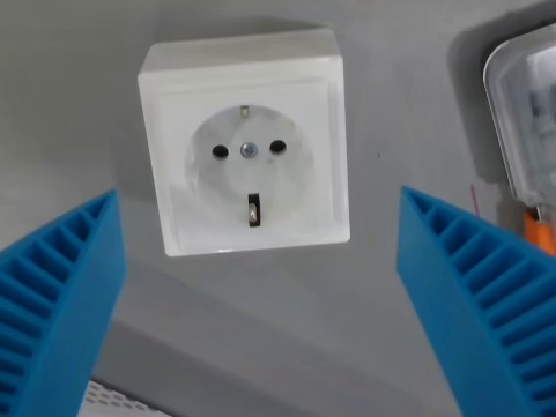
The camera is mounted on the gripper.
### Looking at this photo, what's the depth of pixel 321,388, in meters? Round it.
0.30 meters.

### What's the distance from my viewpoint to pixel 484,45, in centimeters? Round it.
25 centimeters.

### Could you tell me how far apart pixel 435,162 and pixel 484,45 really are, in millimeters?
45 millimeters.

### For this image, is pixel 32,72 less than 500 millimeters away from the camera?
Yep.

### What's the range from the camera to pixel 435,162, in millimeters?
264 millimeters.

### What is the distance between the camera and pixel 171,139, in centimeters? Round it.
21 centimeters.

